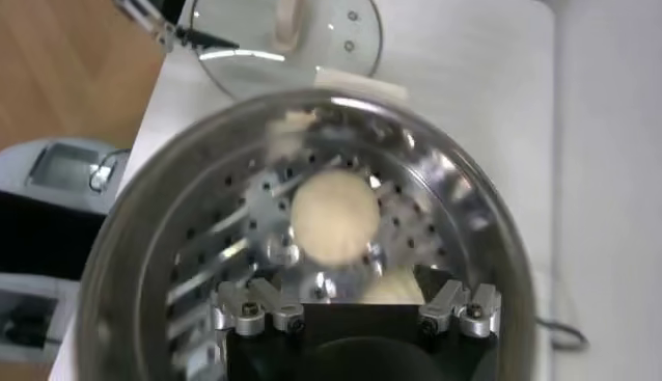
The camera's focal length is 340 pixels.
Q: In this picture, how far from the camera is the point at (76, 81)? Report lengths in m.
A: 1.078
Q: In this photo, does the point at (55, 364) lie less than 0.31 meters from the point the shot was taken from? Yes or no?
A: No
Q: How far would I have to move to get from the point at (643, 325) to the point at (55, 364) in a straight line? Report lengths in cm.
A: 64.7
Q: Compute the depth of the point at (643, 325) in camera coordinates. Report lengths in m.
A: 0.348
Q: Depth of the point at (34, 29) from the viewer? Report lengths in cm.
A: 109.4
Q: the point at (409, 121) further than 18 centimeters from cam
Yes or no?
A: Yes
